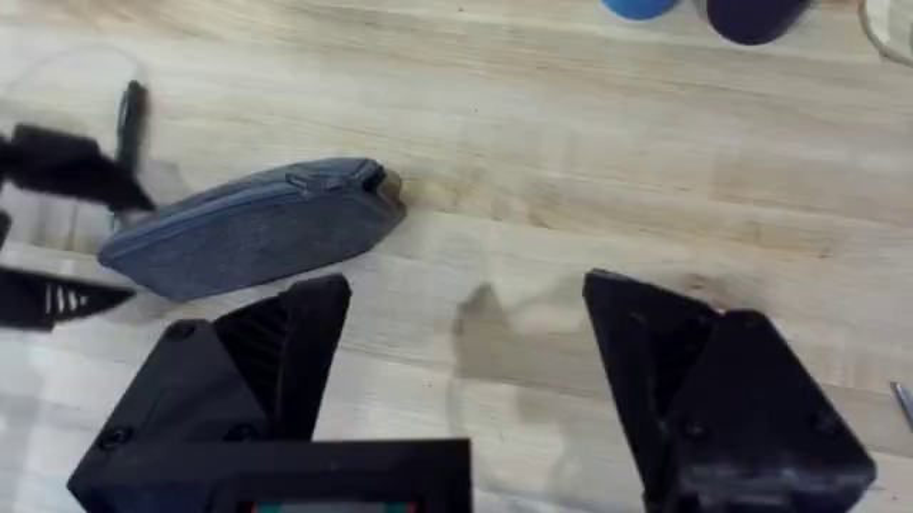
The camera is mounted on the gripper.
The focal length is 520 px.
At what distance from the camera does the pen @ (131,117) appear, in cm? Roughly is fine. 50cm
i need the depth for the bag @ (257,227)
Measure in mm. 406mm
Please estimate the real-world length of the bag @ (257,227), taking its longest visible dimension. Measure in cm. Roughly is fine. 24cm
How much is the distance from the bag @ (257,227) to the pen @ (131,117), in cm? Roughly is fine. 21cm
